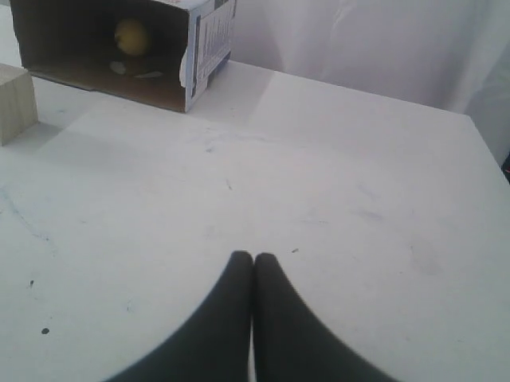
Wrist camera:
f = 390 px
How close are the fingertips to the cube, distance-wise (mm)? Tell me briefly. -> The cube is 405 mm away.
